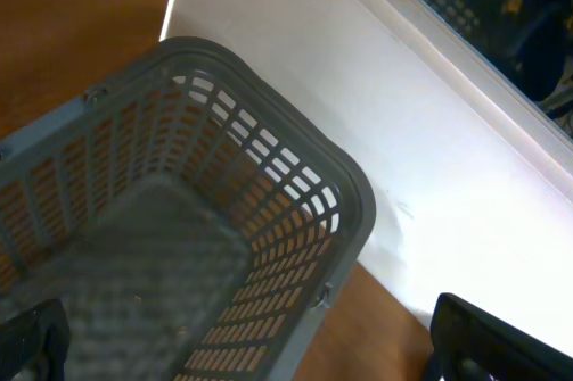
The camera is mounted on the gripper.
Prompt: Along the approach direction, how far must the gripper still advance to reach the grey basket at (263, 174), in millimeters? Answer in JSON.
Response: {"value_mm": 382}

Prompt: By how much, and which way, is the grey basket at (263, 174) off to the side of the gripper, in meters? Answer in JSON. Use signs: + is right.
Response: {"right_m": 0.013}

